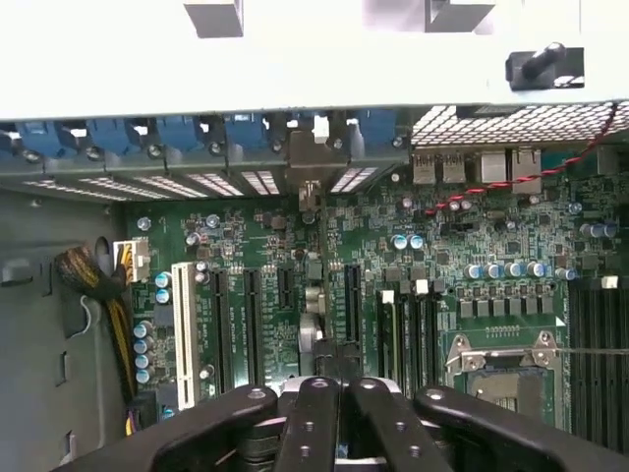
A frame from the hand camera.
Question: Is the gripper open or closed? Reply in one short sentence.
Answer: The gripper looks closed, with its fingers together.

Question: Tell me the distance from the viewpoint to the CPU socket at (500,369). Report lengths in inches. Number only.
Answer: 9.6

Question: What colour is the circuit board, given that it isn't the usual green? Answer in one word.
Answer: Green

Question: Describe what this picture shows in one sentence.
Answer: A black gripper reaches into an open metal computer case that holds a green circuit board with slots, connectors and cables.

